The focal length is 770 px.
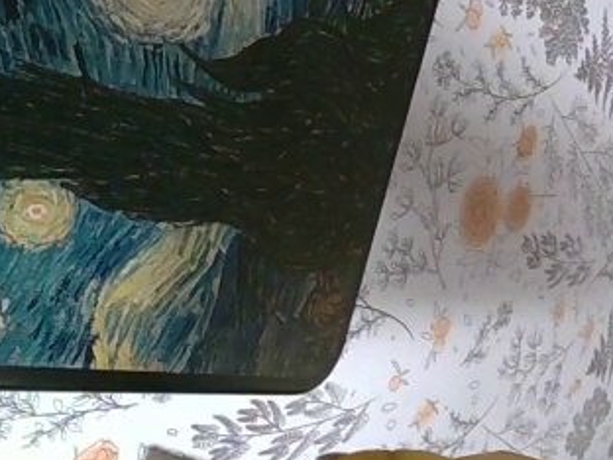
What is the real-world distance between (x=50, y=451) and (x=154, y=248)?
125 mm

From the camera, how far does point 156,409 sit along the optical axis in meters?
0.285

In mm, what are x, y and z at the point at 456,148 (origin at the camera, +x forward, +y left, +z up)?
(384, -77, 42)

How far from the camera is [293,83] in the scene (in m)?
0.183

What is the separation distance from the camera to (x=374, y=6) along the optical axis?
0.647ft

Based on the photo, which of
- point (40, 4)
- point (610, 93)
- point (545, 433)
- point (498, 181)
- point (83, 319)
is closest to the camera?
point (40, 4)

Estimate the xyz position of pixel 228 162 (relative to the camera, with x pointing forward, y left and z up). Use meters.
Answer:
(0.175, 0.017, 0.015)

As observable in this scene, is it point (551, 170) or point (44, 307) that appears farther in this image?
point (551, 170)

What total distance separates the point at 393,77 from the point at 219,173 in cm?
6.3

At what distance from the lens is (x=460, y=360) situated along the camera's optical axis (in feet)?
1.400

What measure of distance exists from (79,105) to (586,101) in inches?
15.65

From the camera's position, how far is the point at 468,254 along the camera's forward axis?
1.351 ft

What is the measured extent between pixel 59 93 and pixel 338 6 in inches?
2.96

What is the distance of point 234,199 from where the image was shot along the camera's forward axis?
17.8 cm

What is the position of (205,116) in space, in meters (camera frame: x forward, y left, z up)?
(0.168, 0.022, 0.025)

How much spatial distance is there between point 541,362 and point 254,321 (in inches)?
14.17

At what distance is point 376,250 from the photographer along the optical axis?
0.356 meters

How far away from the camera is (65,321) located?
6.14 inches

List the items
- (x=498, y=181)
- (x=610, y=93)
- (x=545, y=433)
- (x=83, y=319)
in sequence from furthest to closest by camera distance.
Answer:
(x=545, y=433), (x=610, y=93), (x=498, y=181), (x=83, y=319)

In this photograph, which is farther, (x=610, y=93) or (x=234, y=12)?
(x=610, y=93)

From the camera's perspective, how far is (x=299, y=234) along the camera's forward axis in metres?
0.195

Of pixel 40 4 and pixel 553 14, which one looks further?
pixel 553 14

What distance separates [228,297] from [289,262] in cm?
2.0
